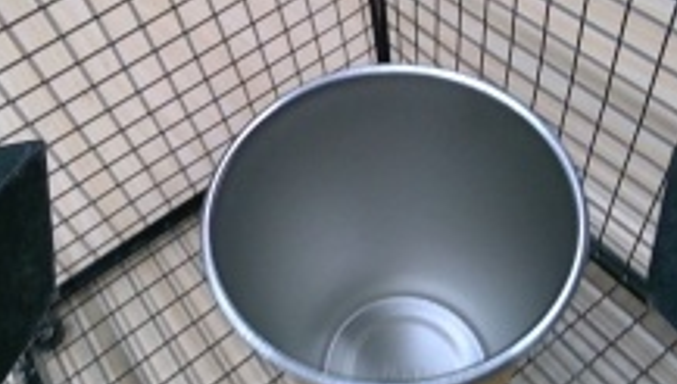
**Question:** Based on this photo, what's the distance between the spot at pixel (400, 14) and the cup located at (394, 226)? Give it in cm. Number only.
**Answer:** 16.3

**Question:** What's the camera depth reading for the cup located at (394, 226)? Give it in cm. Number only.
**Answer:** 22.9

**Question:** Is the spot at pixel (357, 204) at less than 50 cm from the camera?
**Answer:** yes

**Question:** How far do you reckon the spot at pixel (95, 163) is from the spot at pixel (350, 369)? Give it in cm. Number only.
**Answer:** 16.4

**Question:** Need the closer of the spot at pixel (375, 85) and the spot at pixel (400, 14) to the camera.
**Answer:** spot at pixel (375, 85)

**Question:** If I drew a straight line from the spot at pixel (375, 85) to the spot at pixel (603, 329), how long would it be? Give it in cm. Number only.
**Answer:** 13.5

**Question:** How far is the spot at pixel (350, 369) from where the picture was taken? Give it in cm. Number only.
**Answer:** 25.1

